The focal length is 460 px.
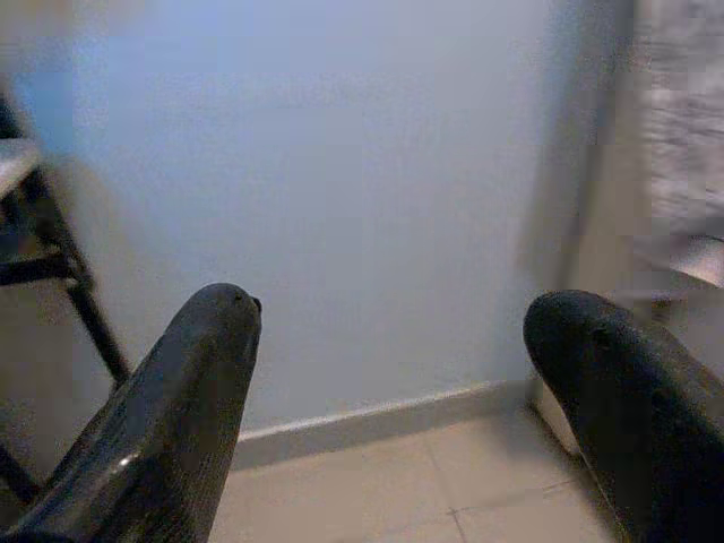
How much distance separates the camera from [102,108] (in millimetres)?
506

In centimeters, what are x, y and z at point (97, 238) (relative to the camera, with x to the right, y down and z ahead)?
(-34.2, -3.7, 59.1)

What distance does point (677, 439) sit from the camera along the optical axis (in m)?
0.06

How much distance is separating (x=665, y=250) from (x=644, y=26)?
23.3 cm

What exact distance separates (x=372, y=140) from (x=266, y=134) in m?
0.14

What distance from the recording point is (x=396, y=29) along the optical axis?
0.53 m

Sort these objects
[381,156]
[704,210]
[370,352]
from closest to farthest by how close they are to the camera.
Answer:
1. [704,210]
2. [381,156]
3. [370,352]

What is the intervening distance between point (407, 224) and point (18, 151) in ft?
1.53

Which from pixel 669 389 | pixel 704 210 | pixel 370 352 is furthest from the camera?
pixel 370 352

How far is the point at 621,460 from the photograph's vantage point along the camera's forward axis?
73 millimetres

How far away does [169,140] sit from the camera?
1.781ft

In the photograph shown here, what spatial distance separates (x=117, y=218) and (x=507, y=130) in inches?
20.78

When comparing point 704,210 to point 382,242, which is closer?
point 704,210

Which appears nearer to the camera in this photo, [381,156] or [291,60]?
[291,60]

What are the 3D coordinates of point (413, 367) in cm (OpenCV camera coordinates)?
(9.5, 18.7, 85.4)

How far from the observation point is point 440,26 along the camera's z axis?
535 mm

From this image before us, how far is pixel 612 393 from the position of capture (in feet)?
0.24

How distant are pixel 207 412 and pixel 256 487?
930mm

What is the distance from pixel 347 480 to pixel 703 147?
2.551ft

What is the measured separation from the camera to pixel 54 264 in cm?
54.8

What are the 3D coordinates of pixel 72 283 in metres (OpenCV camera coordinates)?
(-0.363, 0.021, 0.573)

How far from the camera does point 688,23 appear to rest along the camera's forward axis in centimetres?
43.4

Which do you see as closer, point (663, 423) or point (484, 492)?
point (663, 423)
